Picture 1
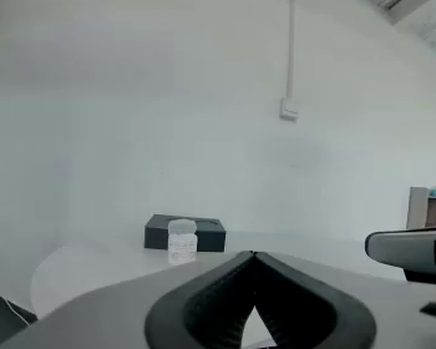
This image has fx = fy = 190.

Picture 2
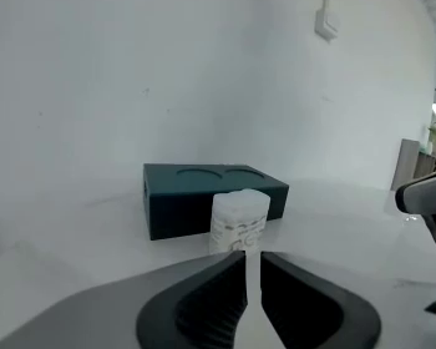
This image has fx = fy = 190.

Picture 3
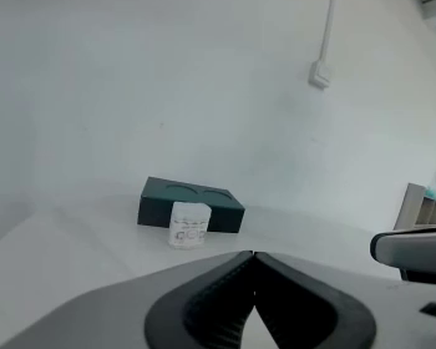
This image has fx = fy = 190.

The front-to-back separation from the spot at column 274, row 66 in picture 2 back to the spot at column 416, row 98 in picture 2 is 410 millimeters.
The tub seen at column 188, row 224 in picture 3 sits 343 millimeters from the camera.
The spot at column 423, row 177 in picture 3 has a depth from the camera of 946 millimeters.
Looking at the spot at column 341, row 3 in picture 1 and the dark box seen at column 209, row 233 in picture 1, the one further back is the spot at column 341, row 3 in picture 1.
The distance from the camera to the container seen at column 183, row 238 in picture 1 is 487 millimeters.
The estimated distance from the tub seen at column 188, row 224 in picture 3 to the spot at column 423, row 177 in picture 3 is 1735 millimeters.
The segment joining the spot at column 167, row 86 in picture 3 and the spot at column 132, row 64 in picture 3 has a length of 133 millimeters.
